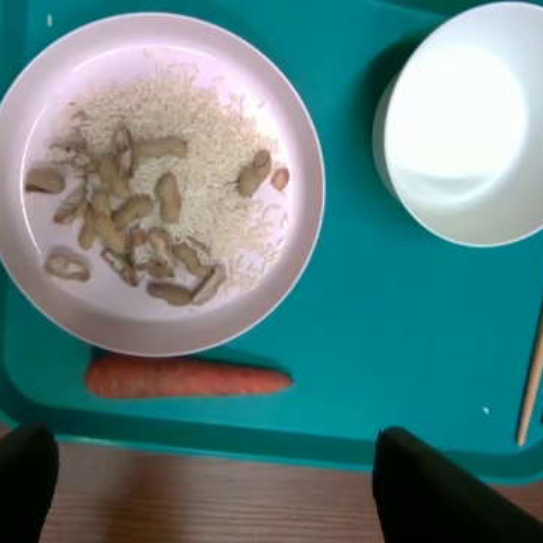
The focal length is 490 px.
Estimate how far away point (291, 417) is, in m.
0.334
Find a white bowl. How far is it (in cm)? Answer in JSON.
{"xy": [492, 119], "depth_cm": 28.7}
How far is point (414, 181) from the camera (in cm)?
29.3
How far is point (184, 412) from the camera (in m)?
0.327
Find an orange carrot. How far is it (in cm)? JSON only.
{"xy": [122, 377], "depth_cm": 28.8}
